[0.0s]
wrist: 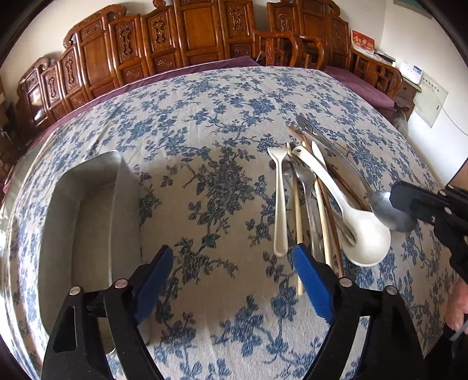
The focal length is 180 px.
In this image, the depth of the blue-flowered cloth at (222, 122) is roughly 27 cm.
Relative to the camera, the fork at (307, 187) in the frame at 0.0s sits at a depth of 19 cm.
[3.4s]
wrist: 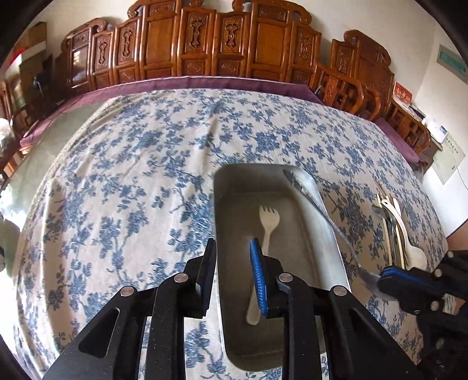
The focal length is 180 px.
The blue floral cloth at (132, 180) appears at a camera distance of 24 cm.
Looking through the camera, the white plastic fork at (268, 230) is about 22 cm away.
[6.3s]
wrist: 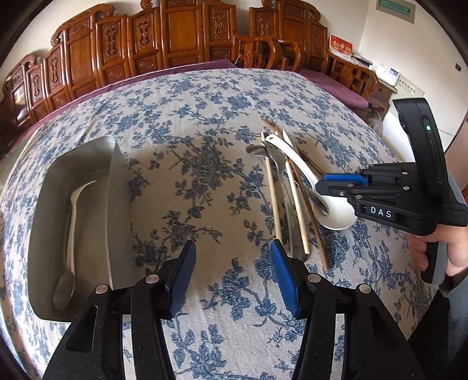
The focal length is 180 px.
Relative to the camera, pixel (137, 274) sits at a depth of 14 cm.
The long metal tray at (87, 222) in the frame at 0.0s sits 18 cm from the camera.
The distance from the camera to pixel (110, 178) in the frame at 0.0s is 20 cm.
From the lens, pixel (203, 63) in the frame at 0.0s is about 84 cm away.
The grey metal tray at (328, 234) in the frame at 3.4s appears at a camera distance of 17 cm.
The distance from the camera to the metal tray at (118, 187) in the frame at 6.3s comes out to 16 cm.
